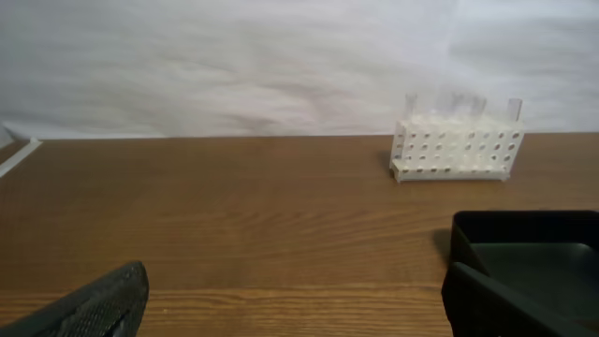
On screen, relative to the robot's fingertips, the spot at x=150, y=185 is higher.
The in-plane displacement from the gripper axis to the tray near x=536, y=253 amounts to 26.6 cm right and 15.9 cm down.
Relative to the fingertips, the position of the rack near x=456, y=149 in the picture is higher.
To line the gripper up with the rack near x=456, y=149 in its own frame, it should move 23.5 cm right and 10.1 cm down.
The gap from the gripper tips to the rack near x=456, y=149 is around 44.0 cm.
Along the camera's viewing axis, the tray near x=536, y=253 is 33.7 cm out.
